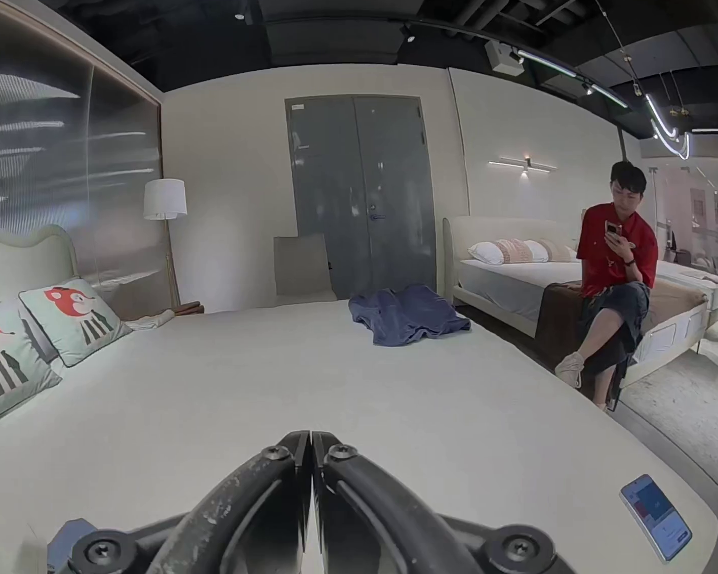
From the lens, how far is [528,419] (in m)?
0.43

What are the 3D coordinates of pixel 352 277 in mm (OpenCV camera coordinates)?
(-64, -96, 3007)

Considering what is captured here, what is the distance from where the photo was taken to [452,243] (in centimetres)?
288.7

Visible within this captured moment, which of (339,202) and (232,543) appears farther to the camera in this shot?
(339,202)

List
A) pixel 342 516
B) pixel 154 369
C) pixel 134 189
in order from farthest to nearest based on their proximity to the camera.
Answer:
pixel 134 189, pixel 154 369, pixel 342 516

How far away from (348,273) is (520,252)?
1.78 metres

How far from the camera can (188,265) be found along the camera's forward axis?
2615 mm

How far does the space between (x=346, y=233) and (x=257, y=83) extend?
1.93 m

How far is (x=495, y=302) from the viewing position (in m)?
2.21

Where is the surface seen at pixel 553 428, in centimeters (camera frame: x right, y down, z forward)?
(35.0, 22.9, 39.1)

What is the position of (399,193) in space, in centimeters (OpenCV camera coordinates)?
(44.5, -98.4, 294.4)

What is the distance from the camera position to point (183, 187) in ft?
6.45

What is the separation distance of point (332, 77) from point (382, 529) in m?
3.47

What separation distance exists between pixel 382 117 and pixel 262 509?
331.9 centimetres

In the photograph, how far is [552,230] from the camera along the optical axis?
302.9cm

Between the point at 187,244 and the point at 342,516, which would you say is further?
the point at 187,244

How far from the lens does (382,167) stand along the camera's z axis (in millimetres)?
2865

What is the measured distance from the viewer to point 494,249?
8.576 ft

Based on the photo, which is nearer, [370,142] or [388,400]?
[388,400]

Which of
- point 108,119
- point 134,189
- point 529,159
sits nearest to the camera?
point 108,119

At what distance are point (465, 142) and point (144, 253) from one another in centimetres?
349.7

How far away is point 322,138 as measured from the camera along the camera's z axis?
2.71 meters

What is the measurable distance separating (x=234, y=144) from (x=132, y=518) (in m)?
3.10
